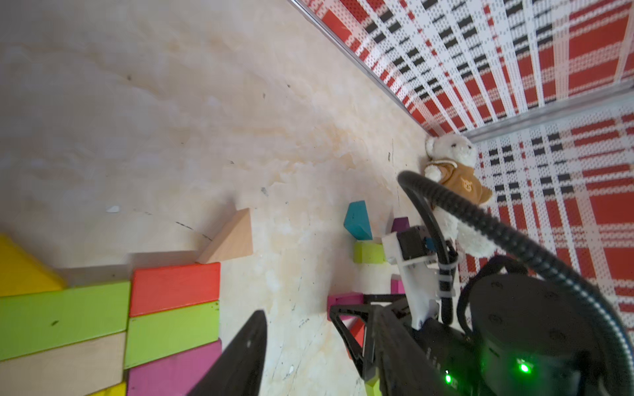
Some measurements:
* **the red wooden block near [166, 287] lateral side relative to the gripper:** left
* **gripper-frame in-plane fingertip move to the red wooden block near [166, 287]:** left 116mm and down 45mm
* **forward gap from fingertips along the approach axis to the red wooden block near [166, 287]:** 58mm
